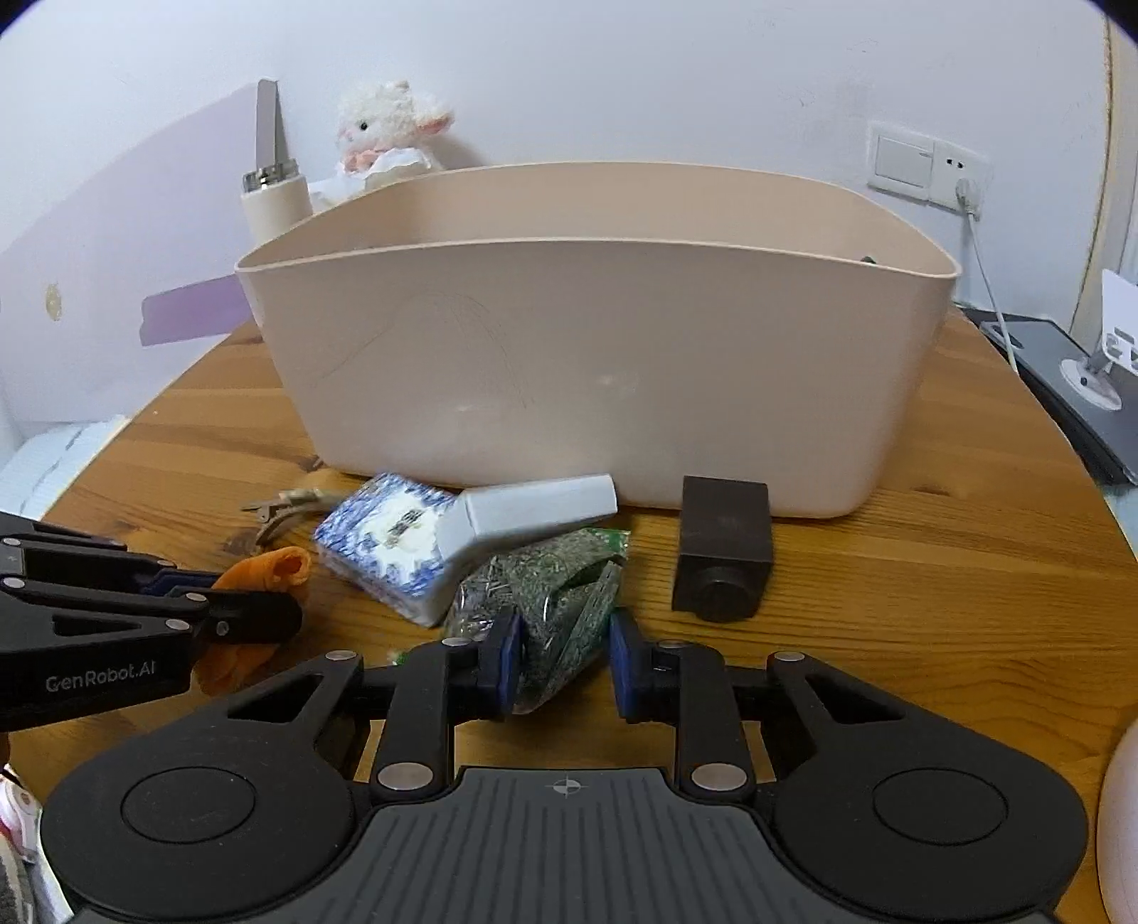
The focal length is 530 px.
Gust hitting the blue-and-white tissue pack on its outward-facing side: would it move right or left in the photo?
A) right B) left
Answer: A
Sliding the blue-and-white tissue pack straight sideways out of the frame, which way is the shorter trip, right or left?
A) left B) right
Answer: A
